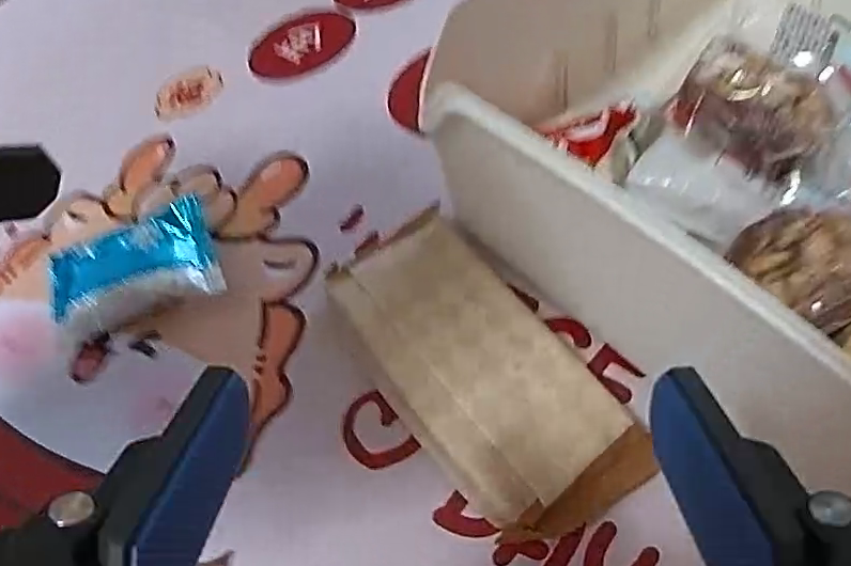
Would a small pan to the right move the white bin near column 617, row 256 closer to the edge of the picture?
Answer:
No
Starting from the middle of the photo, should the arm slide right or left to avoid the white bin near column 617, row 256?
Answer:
Left
